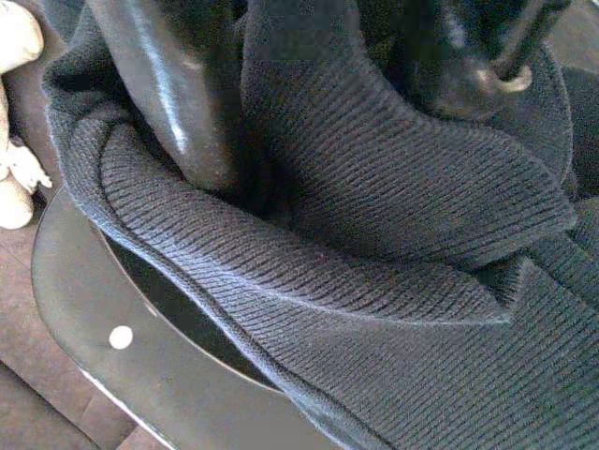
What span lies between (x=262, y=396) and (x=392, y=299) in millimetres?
278

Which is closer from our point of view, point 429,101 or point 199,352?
point 429,101

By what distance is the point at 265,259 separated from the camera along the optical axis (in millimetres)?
60

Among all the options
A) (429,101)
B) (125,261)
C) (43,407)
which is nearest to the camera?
(429,101)

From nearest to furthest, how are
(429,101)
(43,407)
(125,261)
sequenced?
(429,101), (125,261), (43,407)

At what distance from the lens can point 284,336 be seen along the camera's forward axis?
77mm

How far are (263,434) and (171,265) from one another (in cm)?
29.6

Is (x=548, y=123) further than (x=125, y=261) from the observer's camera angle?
No

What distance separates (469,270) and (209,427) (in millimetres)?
323

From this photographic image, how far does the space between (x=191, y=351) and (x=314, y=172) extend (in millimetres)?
292

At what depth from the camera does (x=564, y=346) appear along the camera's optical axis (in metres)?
0.065

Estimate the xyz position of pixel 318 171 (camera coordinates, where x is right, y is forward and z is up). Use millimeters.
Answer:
(4, 69, 11)

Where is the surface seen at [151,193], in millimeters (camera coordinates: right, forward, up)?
(-25, 64, 6)

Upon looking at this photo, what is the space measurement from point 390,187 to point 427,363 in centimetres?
3.5

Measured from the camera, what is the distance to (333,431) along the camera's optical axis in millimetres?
81

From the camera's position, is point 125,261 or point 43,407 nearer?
point 125,261

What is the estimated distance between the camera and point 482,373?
0.068 m

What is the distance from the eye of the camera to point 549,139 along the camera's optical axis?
0.072m

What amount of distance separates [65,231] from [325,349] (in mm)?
356

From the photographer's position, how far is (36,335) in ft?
2.448

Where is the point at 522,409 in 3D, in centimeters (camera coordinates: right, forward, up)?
(4.0, 6.6, -3.2)

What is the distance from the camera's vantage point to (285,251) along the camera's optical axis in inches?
2.42

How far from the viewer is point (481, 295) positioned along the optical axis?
0.218 feet
